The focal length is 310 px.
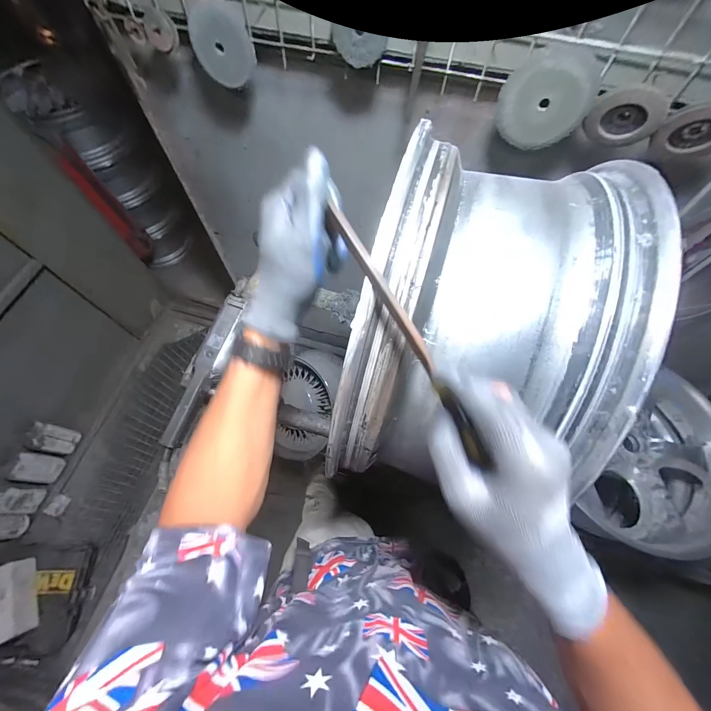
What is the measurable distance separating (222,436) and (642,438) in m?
0.941

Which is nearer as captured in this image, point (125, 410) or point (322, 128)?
point (322, 128)

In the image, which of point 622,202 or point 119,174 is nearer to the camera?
point 622,202

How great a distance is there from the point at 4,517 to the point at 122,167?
51.58 inches

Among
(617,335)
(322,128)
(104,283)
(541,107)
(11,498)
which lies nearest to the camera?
(617,335)

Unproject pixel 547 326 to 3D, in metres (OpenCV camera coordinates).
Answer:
(0.171, -0.026, 0.274)

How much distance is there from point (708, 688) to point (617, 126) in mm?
1759

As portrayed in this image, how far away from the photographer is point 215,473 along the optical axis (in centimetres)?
27.7

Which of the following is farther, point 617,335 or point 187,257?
point 187,257

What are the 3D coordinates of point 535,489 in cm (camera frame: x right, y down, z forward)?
(11.2, 8.3, 19.2)

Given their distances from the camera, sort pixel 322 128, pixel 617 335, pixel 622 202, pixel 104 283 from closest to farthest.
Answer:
1. pixel 617 335
2. pixel 622 202
3. pixel 322 128
4. pixel 104 283

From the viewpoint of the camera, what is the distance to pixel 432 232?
0.909 feet

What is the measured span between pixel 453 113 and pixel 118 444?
150.3 cm

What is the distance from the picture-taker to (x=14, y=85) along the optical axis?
1.005m

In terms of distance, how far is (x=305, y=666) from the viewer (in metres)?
0.208

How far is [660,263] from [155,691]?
0.435m

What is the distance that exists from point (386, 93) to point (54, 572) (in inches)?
64.08

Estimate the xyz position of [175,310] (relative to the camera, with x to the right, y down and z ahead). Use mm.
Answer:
(-875, -220, 1501)

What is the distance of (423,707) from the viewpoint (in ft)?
0.655

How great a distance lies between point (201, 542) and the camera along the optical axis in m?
0.260

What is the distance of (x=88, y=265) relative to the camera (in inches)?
44.69

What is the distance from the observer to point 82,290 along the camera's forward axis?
113.3cm

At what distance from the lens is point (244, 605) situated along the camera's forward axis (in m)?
0.244
